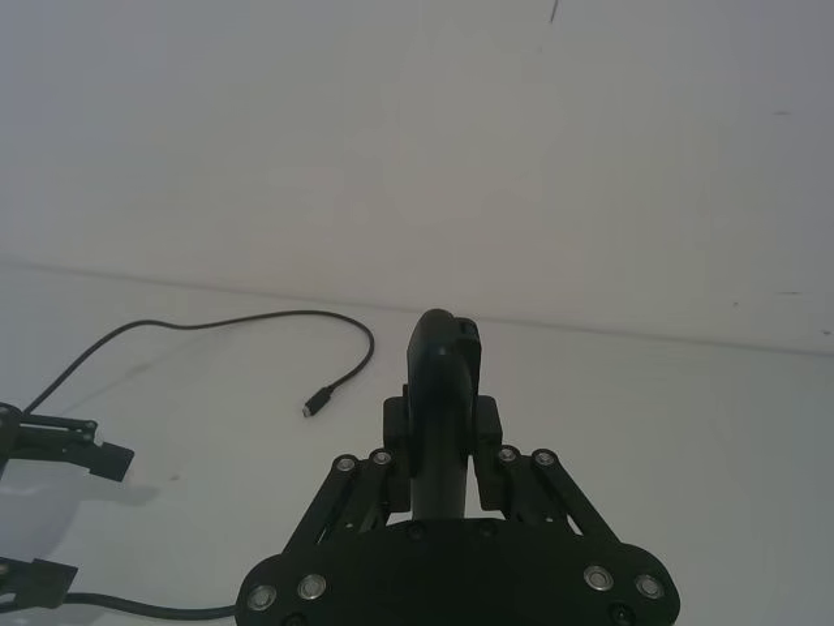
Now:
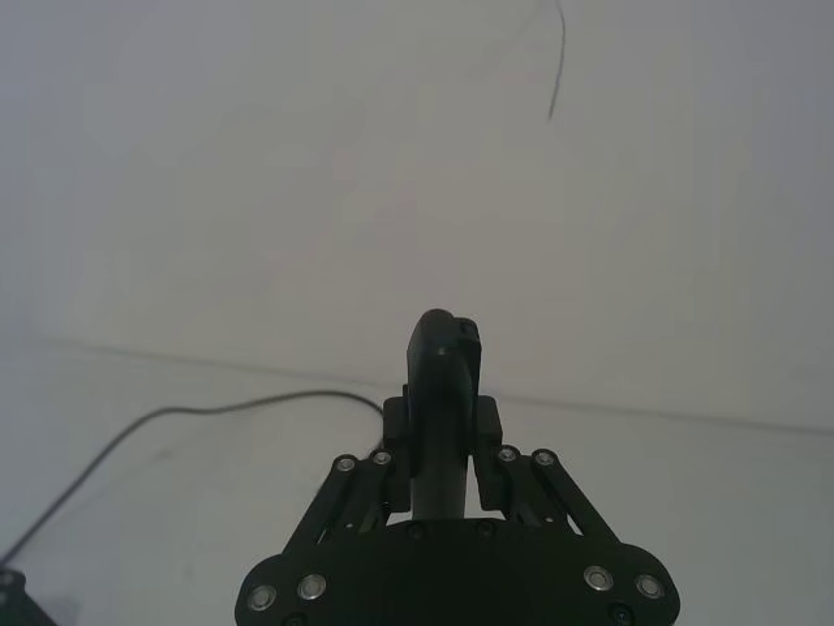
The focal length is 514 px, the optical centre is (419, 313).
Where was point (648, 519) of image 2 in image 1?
[639, 432]
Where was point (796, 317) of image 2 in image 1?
[791, 240]
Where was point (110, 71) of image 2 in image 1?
out of view
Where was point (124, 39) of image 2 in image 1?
out of view
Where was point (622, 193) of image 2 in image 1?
[629, 103]
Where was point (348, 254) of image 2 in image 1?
[335, 165]
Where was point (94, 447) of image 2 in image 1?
[61, 360]
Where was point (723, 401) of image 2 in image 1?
[711, 326]
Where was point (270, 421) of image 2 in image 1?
[251, 338]
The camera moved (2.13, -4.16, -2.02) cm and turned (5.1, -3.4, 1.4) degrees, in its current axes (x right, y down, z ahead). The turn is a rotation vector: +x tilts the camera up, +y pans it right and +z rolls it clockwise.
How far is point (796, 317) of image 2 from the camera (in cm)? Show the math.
Match in image 1: (791, 240)
Lens distortion: small
Corrected for the turn = (791, 240) rotated by (-5.1, 3.4, -1.4) degrees = (834, 274)
Shift in y = 274 - 317 = -43 px
Pixels from centre = 274 - 313 = -39 px
Depth = (focal length * move down - pixels from centre * move ahead) / shift = (514 * (-4.16) - (-39) * (-2.02)) / (-43) = (-2138.24 - 78.78) / (-43) = -2217.02 / (-43) = 51.6 cm
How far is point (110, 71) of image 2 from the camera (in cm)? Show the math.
Match in image 1: out of view, so can't triangulate
Depth by eye: about 61.8 cm
